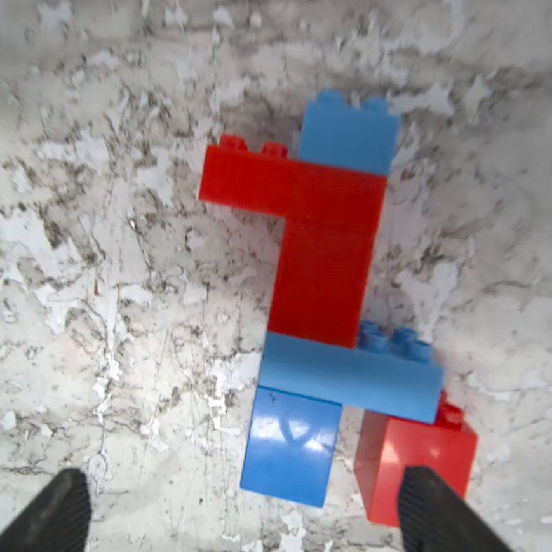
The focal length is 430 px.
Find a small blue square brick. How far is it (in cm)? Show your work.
Location: (295, 423)
Edges: (279, 498), (300, 396)
Size in pixels = √((300 − 279)² + (498 − 396)²) = 104 px
Real size ≈ 3.5 cm
Distance = focal length × real size ÷ size in pixels = 430 × 3.5 ÷ 104 = 14.5 cm
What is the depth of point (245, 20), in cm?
17.6
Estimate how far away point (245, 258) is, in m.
0.18
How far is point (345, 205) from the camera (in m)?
0.14
